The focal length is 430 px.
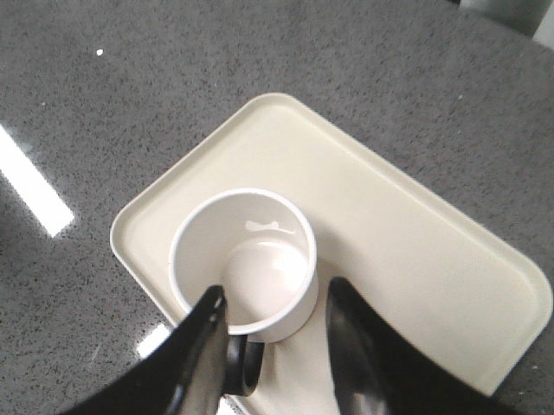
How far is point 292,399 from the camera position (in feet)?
0.990

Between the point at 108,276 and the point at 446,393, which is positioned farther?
the point at 108,276

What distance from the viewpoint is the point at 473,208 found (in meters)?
0.347

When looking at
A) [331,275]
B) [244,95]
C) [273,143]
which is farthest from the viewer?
[244,95]

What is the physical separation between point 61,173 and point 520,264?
0.416 m

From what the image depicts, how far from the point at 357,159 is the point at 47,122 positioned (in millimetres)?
334

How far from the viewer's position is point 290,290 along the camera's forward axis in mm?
337

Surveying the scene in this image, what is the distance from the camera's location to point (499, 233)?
0.335 meters

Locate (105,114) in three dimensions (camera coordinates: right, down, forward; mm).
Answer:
(-180, -89, 457)

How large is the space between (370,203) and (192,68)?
0.817 feet

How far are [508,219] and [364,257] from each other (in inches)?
4.60

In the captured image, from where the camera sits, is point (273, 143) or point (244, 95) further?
point (244, 95)

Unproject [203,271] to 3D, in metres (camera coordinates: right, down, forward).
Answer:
(-0.051, 0.053, 0.306)

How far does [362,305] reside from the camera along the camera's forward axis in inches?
3.80

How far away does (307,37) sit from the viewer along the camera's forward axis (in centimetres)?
46.4

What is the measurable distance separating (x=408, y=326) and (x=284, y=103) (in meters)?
0.231

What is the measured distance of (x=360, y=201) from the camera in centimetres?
36.3

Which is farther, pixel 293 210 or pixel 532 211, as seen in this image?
pixel 532 211

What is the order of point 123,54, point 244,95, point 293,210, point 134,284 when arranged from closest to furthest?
point 293,210
point 134,284
point 244,95
point 123,54

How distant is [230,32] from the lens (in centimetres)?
48.5

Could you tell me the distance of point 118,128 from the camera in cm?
44.6

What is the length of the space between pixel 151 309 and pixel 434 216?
24.3cm

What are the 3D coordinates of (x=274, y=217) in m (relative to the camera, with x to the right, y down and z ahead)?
(0.000, 0.015, 0.311)
